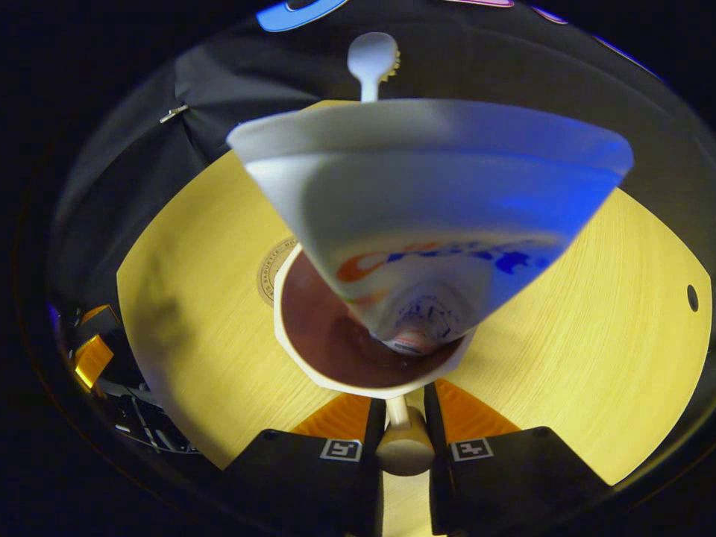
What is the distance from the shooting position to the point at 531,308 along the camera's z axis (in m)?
0.171

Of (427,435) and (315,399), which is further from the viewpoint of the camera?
(315,399)

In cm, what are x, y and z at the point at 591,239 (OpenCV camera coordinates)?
(26.9, -4.5, 18.2)

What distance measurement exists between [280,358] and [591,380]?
0.976 feet

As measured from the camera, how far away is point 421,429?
76mm

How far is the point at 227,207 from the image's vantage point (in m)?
0.348

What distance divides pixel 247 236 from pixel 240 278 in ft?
0.225

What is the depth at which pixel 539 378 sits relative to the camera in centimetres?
13.9

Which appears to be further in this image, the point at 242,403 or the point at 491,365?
the point at 242,403

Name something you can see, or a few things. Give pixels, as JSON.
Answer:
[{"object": "coaster", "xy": [273, 270]}, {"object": "toothpaste tube", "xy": [431, 209]}]

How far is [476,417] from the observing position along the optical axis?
7.4 cm

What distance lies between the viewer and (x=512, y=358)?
156mm

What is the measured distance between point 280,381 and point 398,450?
163 mm

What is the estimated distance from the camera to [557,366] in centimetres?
13.8

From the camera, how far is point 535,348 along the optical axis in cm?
15.3

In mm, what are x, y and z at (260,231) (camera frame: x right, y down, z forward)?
(-128, -54, 294)

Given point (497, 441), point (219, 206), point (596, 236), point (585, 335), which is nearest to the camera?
point (497, 441)
